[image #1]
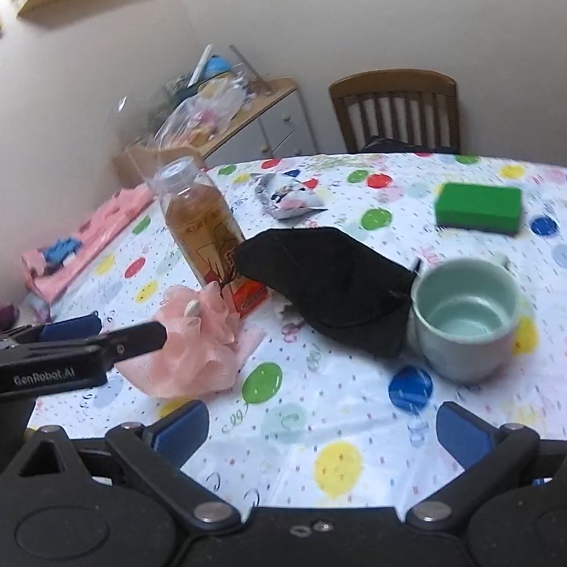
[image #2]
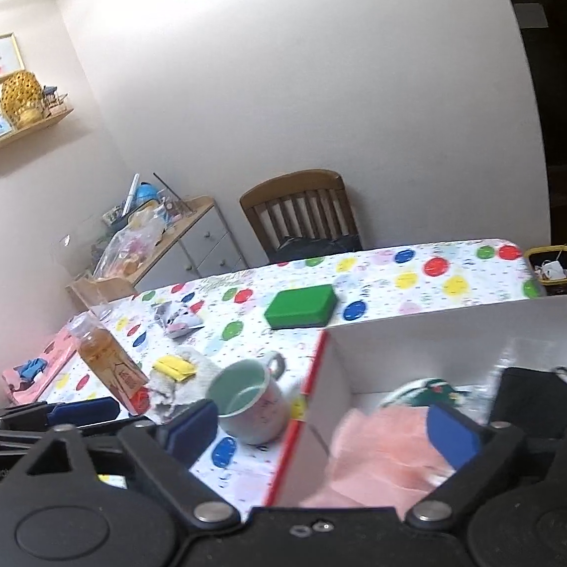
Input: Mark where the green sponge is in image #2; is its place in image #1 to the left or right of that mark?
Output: right
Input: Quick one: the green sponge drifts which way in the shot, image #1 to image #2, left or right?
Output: left
